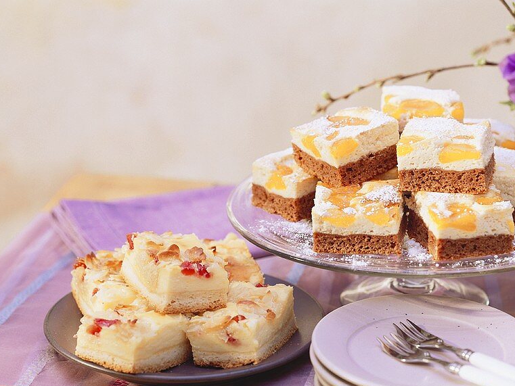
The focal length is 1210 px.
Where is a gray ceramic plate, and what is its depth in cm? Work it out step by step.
Position in the image: (185, 372)
Edge pixels: (53, 348), (310, 341)
Size in the image = √((310 − 53)² + (348 − 341)²) = 257 px
Physical size ≈ 21.7 cm
Depth = focal length × physical size ÷ size in the image = 1210 × 21.7 ÷ 257 = 102.2 cm
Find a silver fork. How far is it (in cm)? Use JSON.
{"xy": [466, 372], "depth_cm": 90.8}
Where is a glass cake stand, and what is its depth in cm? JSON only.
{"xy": [415, 257], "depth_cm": 106.0}
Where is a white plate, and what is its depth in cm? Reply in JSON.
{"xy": [440, 320], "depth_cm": 101.2}
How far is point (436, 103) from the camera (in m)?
1.19
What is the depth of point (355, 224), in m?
1.06
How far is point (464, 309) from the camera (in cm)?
102.5
